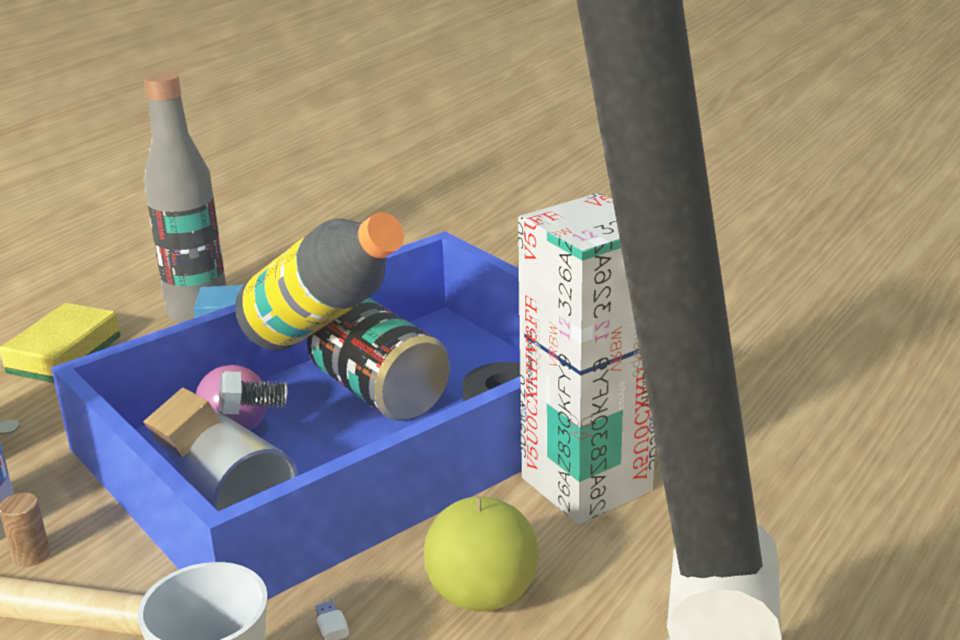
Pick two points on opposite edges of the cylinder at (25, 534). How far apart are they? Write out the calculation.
Actual size ~ 5.2 cm
Opposite edges: (15, 494), (33, 565)
Size in pixels = sqrt((33 - 15)**2 + (565 - 494)**2) = 73 px
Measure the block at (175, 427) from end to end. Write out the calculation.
Actual size ~ 4.4 cm
Opposite edges: (159, 443), (205, 400)
Size in pixels = sqrt((205 - 159)**2 + (443 - 400)**2) = 63 px
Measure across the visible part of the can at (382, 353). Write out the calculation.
Actual size ~ 7.1 cm
Opposite edges: (355, 393), (406, 320)
Size in pixels = sqrt((406 - 355)**2 + (393 - 320)**2) = 89 px
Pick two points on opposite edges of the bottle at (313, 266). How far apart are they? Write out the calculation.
Actual size ~ 6.3 cm
Opposite edges: (297, 242), (344, 312)
Size in pixels = sqrt((344 - 297)**2 + (312 - 242)**2) = 84 px
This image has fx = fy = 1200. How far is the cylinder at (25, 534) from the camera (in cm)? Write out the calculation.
Depth = focal length * actual size / size in pixels = 1200 * 5.2 / 73 = 85.5 cm
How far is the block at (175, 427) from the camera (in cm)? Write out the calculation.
Depth = focal length * actual size / size in pixels = 1200 * 4.4 / 63 = 83.8 cm
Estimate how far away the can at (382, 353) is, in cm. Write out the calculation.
Depth = focal length * actual size / size in pixels = 1200 * 7.1 / 89 = 95.7 cm
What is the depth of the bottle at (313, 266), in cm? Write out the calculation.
Depth = focal length * actual size / size in pixels = 1200 * 6.3 / 84 = 90.0 cm
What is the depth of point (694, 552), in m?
0.622
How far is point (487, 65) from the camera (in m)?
1.860
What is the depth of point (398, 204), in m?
1.383
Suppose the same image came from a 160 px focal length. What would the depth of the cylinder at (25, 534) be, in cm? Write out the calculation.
Depth = focal length * actual size / size in pixels = 160 * 5.2 / 73 = 11.4 cm
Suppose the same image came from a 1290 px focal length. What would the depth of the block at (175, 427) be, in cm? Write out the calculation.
Depth = focal length * actual size / size in pixels = 1290 * 4.4 / 63 = 90.1 cm
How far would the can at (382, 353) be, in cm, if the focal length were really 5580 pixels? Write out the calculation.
Depth = focal length * actual size / size in pixels = 5580 * 7.1 / 89 = 445.1 cm
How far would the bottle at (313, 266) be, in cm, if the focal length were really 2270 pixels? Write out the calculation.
Depth = focal length * actual size / size in pixels = 2270 * 6.3 / 84 = 170.2 cm
